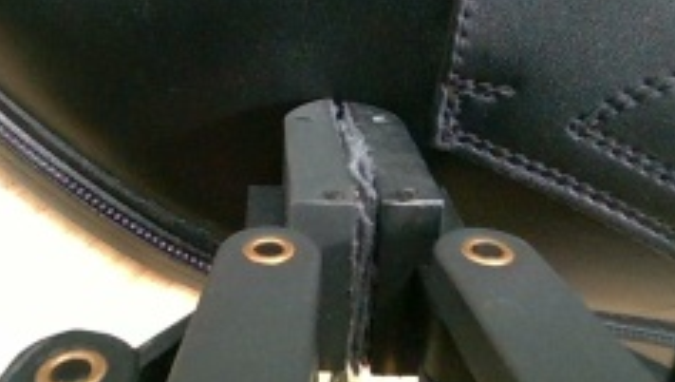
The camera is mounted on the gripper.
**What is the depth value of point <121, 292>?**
approx. 11.8 centimetres

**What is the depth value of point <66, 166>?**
approx. 11.2 centimetres

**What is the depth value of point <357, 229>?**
approx. 8.3 centimetres

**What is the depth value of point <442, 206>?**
approx. 8.3 centimetres

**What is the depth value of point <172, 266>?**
approx. 10.8 centimetres

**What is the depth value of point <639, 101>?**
approx. 10.3 centimetres

